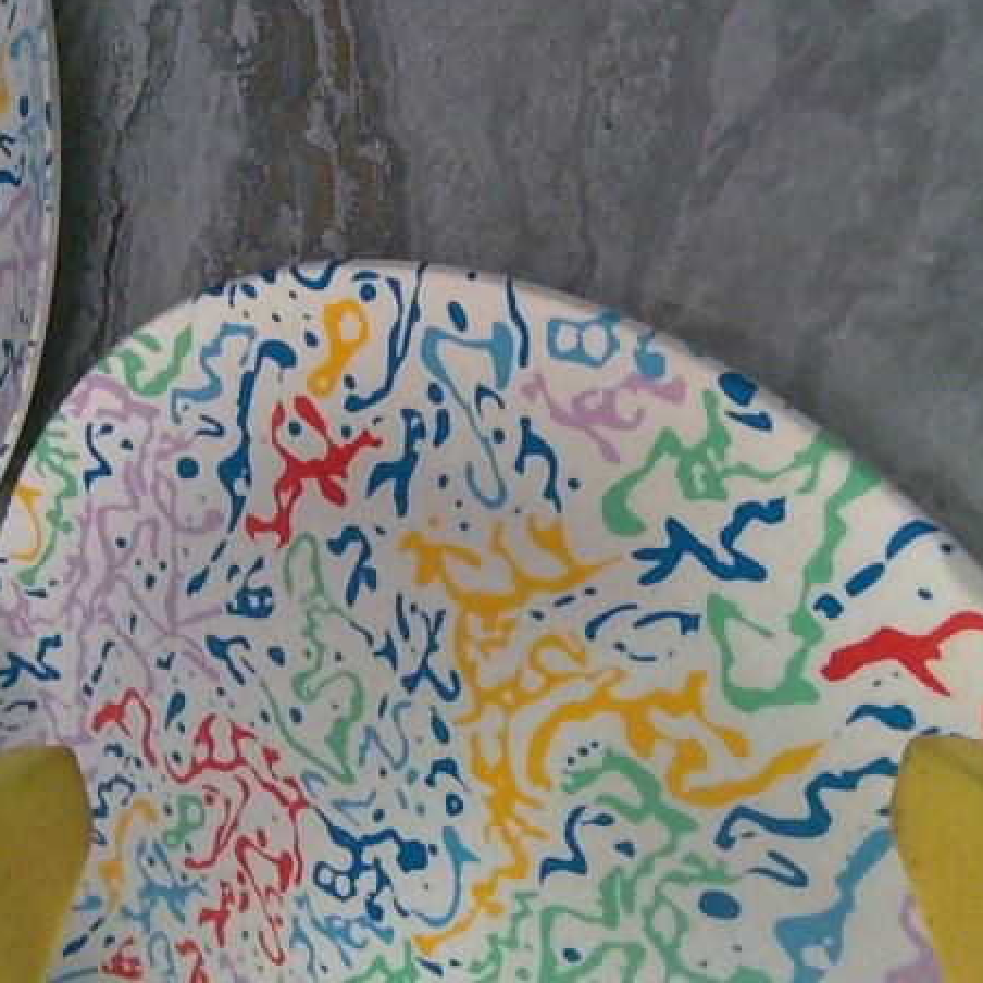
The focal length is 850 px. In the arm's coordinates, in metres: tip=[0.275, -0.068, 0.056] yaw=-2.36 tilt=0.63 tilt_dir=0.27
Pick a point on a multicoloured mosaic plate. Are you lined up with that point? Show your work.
Multicoloured mosaic plate: at (468, 640)
Going straight down, the gripper lands at: (632, 664)
Gap right in the picture ~ -0.030 m
Gap up in the picture ~ -0.002 m
Picture right, in the arm's axes = (cos(yaw), sin(yaw)) = (cos(-2.36), sin(-2.36)) = (-0.710, -0.704)
Picture up, in the arm's axes = (-sin(yaw), cos(yaw)) = (0.704, -0.710)
Move = gap right * picture right + gap up * picture up = -0.030 * (-0.710, -0.704) + (-0.002) * (0.704, -0.710) = (0.020, 0.023) m
Target = tip + move = (0.275, -0.068) + (0.020, 0.023) = (0.295, -0.045) m
Distance to move = sqrt(0.020**2 + 0.023**2) = 0.030 m
Lined up (within 0.02 m)? 0.030 >= 0.02, so no
